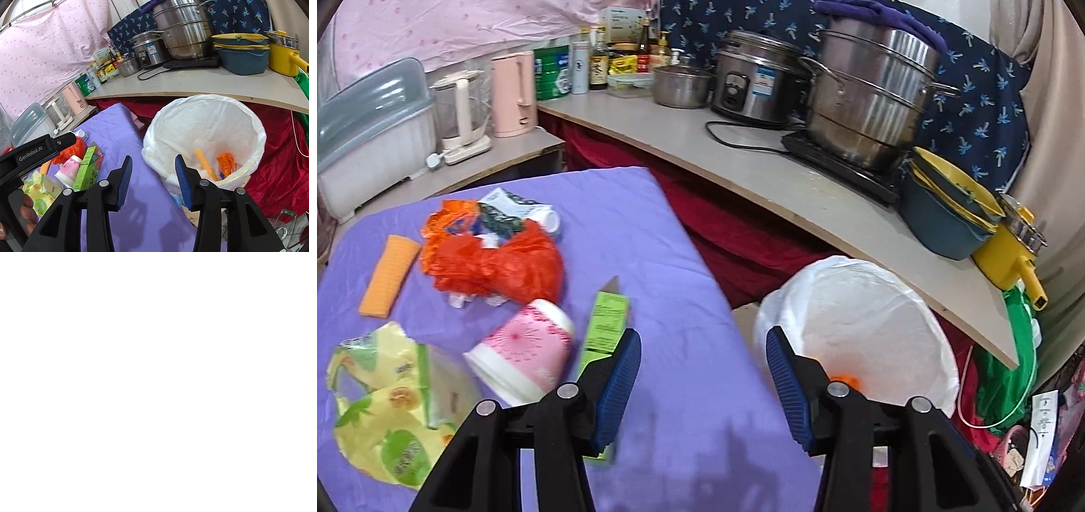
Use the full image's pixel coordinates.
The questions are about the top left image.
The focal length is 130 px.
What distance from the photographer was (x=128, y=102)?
70.5 centimetres

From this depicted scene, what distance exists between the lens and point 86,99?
977 mm

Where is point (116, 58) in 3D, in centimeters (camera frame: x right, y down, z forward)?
(-36.9, -66.6, 108.1)

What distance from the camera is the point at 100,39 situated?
1015mm

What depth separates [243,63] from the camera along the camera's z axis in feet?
0.999

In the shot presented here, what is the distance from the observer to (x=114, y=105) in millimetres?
608

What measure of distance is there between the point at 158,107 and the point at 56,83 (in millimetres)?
939

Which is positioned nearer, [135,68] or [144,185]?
[144,185]

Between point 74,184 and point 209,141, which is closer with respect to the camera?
point 74,184

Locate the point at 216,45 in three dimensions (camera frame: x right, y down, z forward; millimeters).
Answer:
(226, -292, 351)

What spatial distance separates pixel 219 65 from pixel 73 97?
963mm

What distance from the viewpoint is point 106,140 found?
1.262ft

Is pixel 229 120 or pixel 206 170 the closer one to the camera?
pixel 229 120

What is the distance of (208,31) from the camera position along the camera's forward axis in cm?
40.2

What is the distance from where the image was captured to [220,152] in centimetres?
37.6

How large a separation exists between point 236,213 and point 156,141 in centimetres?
22.9

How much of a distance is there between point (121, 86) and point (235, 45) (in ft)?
2.013
